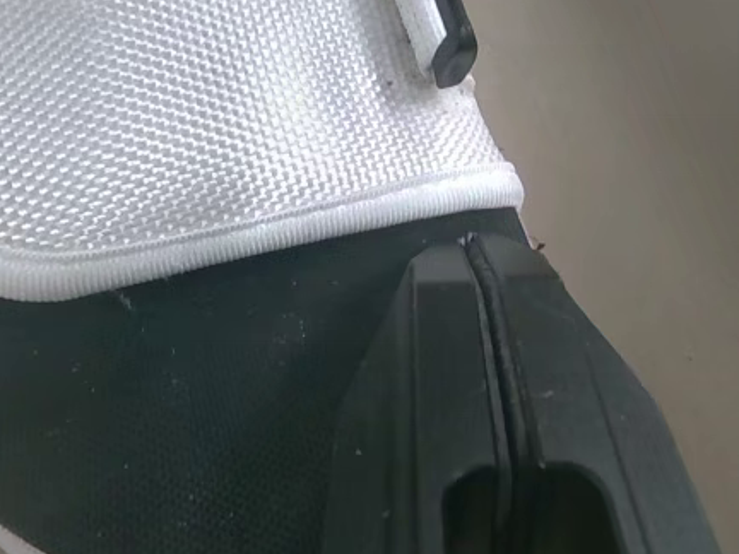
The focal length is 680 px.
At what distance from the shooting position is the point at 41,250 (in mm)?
94

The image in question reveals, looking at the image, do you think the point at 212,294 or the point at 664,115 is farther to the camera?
the point at 664,115

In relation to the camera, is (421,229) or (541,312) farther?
(421,229)

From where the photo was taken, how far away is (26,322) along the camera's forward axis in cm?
9.7

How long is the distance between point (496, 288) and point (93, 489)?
0.057 m

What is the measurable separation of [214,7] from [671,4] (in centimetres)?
11.4

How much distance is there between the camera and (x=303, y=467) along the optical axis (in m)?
0.088

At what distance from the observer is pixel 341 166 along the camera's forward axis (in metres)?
0.098

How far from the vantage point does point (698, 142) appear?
0.436 feet

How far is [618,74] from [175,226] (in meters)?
0.103

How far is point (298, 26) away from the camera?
0.103 meters

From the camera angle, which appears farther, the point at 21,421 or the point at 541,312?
the point at 21,421

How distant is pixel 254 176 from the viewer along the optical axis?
0.096 meters

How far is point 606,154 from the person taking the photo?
0.133 meters

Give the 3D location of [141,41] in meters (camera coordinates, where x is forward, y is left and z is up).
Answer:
(0.099, 0.034, 0.035)

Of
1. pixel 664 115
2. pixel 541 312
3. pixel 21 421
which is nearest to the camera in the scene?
pixel 541 312

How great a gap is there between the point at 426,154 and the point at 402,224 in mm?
11

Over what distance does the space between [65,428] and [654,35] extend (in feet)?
0.472

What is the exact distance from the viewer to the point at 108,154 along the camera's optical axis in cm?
9.6

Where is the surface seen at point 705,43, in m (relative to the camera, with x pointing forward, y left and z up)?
(0.148, -0.078, 0.054)

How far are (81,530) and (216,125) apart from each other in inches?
2.20

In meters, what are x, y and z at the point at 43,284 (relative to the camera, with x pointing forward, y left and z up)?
(0.094, 0.044, -0.001)

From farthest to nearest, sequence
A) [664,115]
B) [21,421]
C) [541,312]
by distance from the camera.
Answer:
[664,115] > [21,421] > [541,312]
